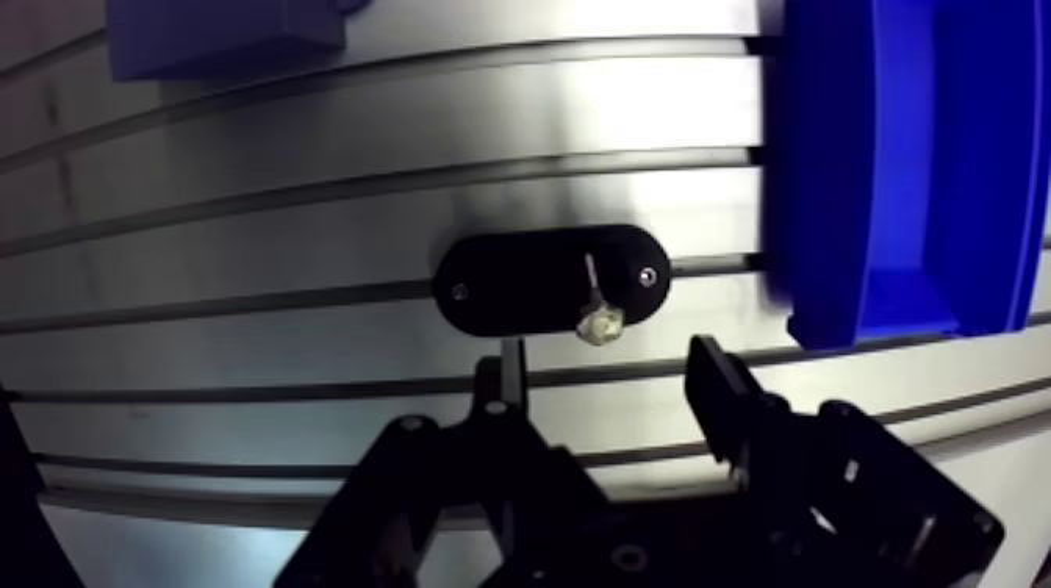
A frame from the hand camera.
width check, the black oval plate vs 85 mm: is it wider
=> No
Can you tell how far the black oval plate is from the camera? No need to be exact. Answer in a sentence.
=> The black oval plate sits 257 mm from the camera.
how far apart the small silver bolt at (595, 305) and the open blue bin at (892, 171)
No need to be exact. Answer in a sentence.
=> In the real scene, the small silver bolt and the open blue bin are separated by 169 mm, point to point.
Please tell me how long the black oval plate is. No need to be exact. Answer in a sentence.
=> Measured along its longest side, the black oval plate is about 104 mm.
